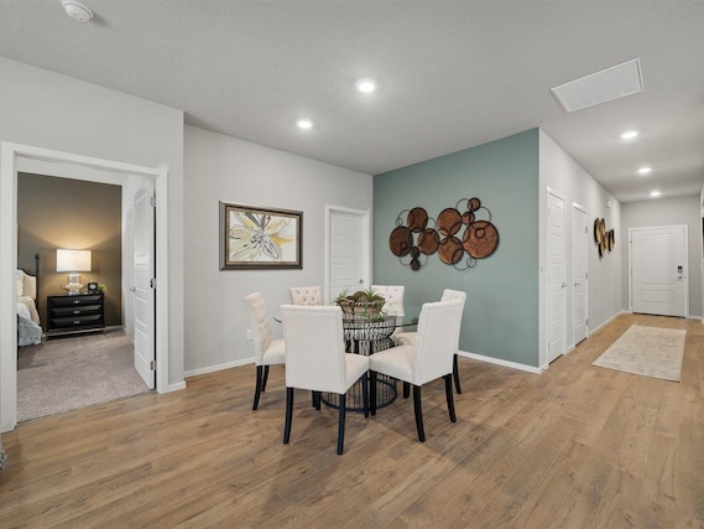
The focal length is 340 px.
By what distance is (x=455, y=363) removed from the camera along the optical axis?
9.82 ft

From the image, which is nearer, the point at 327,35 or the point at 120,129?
the point at 327,35

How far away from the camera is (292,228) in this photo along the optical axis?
4.45 metres

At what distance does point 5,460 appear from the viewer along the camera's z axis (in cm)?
198

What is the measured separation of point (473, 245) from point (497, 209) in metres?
0.51

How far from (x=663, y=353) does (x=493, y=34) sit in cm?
453

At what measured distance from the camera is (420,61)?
2.37m

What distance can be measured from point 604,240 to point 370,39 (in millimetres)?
5889

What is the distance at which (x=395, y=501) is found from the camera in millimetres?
1661

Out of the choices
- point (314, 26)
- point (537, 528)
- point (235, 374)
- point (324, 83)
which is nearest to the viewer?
point (537, 528)

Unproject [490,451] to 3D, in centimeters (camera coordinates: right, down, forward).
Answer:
(87, 117, 206)

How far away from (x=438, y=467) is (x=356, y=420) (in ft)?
2.48

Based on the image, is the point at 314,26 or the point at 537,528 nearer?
the point at 537,528

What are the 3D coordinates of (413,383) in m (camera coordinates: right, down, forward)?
(0.42, 0.80, 2.25)

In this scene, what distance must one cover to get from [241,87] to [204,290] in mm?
2089

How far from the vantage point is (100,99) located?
9.34ft

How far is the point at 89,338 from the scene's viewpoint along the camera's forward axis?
543 centimetres

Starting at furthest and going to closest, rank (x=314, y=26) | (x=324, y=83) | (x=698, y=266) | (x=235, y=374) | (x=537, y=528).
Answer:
(x=698, y=266)
(x=235, y=374)
(x=324, y=83)
(x=314, y=26)
(x=537, y=528)

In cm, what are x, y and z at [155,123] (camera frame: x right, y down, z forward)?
(-176, -127, 310)

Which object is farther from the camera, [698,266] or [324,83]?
[698,266]

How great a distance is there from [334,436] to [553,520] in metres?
1.31

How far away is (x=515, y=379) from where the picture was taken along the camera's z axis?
3309mm

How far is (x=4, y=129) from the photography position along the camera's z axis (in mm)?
2490
